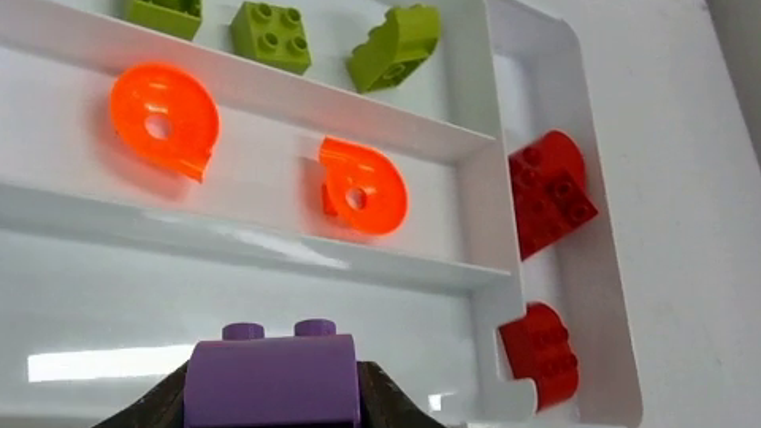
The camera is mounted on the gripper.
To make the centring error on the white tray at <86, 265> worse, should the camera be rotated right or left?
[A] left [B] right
[B]
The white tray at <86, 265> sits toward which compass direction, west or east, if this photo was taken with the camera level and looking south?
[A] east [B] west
[A]
